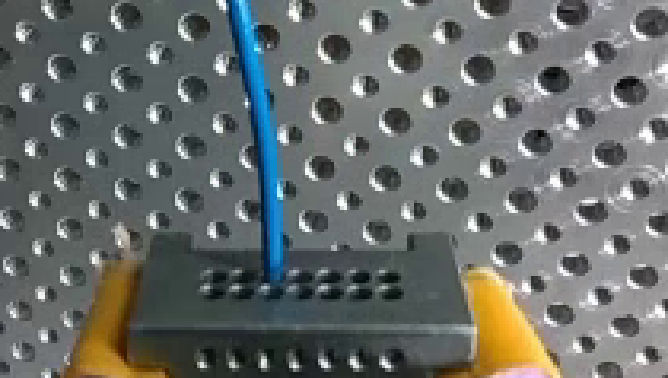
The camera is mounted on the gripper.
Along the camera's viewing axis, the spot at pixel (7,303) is 338 millimetres out.
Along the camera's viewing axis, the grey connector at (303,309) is 111 millimetres out.
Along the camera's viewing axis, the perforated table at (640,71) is 260 millimetres out.
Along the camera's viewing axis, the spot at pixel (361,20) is 261 millimetres out.
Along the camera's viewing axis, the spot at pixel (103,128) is 291 millimetres out.
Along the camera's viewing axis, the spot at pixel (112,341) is 115 millimetres out.
